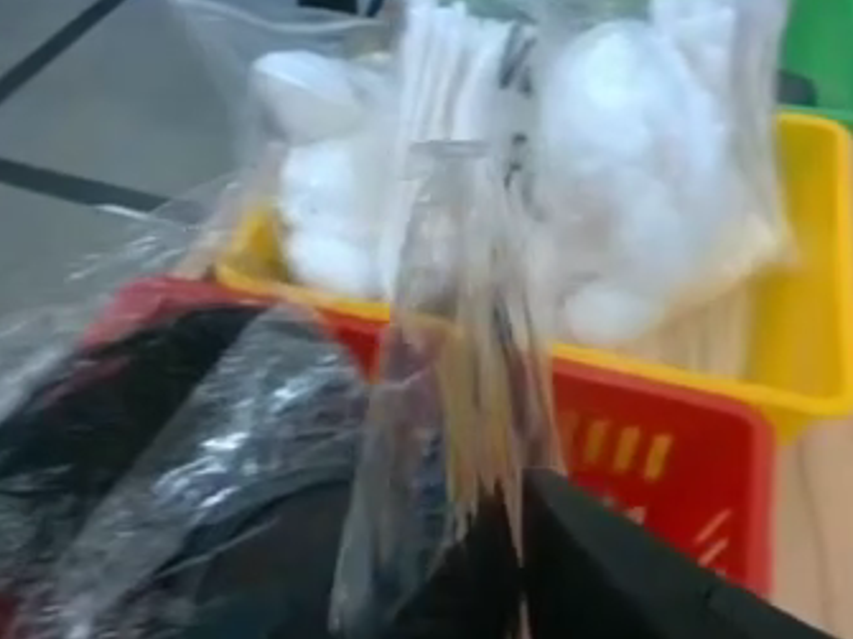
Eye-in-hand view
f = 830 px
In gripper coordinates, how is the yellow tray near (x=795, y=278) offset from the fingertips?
Right: 9.7 centimeters, up: 0.1 centimeters, forward: 11.8 centimeters.
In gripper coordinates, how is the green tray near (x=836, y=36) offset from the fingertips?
Right: 14.6 centimeters, up: 6.5 centimeters, forward: 21.6 centimeters.
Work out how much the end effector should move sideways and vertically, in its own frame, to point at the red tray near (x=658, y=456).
Right: 4.9 centimeters, down: 2.8 centimeters.
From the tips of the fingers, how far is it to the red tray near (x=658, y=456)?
9.0 centimeters.
